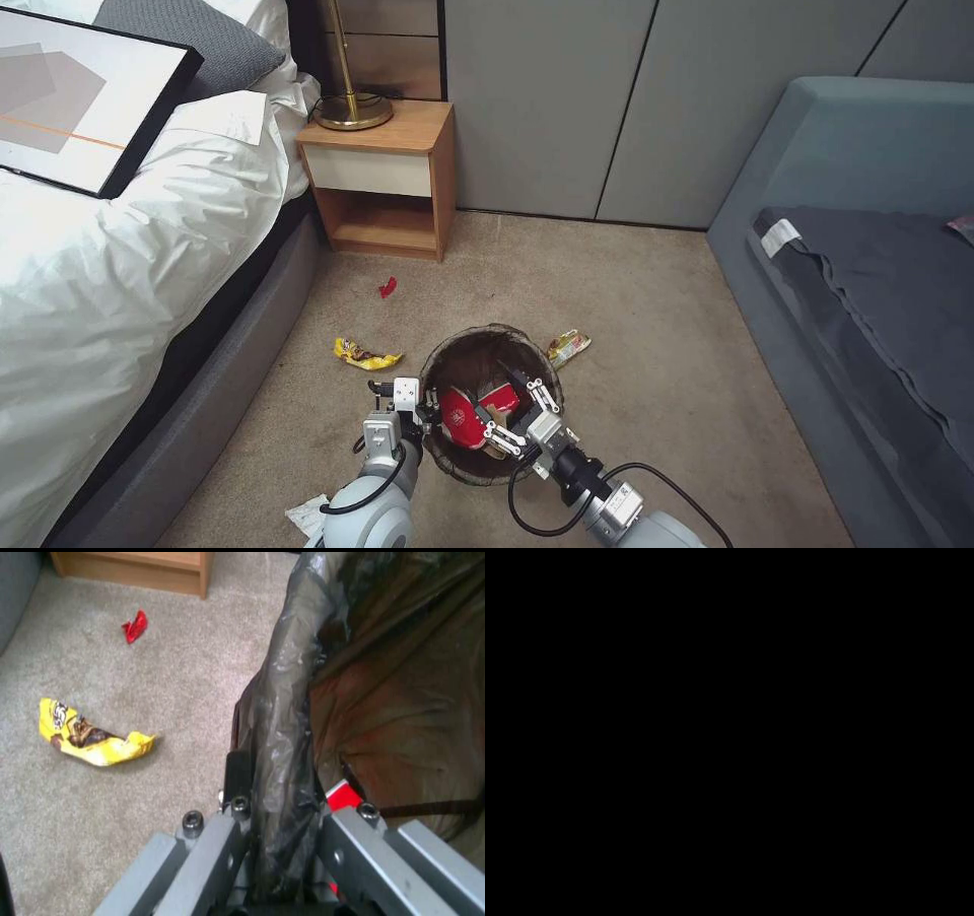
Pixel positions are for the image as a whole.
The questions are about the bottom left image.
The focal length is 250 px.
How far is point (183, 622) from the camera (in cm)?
62.7
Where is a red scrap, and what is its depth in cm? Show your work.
Location: (134, 626)
Edge pixels: (125, 636), (146, 617)
Apparent size = √((146 - 125)² + (636 - 617)²) = 28 px
True size ≈ 6.5 cm
Distance = focal length · true size / apparent size = 250 · 6.5 / 28 = 58.0 cm
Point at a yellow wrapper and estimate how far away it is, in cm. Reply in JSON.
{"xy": [92, 737], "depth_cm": 39.4}
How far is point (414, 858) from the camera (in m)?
0.081
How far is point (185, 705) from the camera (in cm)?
49.2
